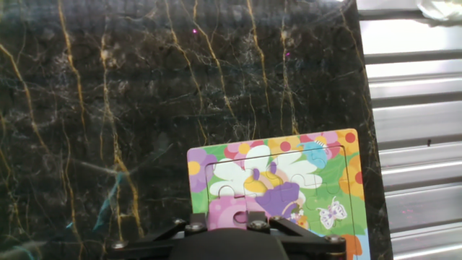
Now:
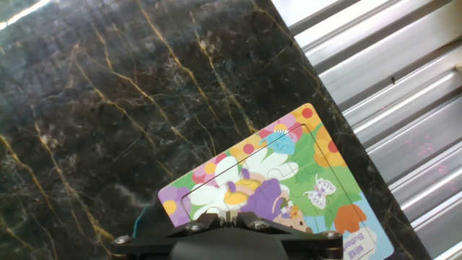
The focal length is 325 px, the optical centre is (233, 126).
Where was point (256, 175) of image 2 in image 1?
[281, 174]
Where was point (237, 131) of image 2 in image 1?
[280, 126]
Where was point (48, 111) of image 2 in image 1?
[119, 30]
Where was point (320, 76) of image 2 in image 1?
[373, 110]
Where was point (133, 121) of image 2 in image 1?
[193, 76]
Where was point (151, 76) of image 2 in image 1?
[226, 42]
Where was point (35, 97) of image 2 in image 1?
[113, 12]
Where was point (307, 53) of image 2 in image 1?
[370, 85]
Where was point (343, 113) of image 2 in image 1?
[379, 152]
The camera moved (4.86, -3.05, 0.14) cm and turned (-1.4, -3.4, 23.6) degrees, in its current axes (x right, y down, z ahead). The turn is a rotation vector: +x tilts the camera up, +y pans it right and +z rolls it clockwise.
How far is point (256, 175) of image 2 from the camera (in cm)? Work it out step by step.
Match in image 1: (281, 174)
Lens distortion: small
Corrected for the turn = (281, 174) rotated by (1.4, 3.4, -23.6) degrees = (314, 139)
Shift in x = 314 - 256 = 58 px
Pixels from centre = 314 - 233 = 81 px
Depth = (focal length × move right - pixels from centre × move ahead) / shift = (325 × 4.86 - 81 × 0.14) / 58 = (1579.5 - 11.34) / 58 = 1568.16 / 58 = 27.0 cm
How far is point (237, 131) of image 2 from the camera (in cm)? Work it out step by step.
Match in image 1: (280, 126)
Lens distortion: small
Corrected for the turn = (280, 126) rotated by (1.4, 3.4, -23.6) degrees = (294, 95)
Shift in x = 294 - 237 = 57 px
Pixels from centre = 294 - 233 = 61 px
Depth = (focal length × move right - pixels from centre × move ahead) / shift = (325 × 4.86 - 61 × 0.14) / 57 = (1579.5 - 8.54) / 57 = 1570.96 / 57 = 27.6 cm
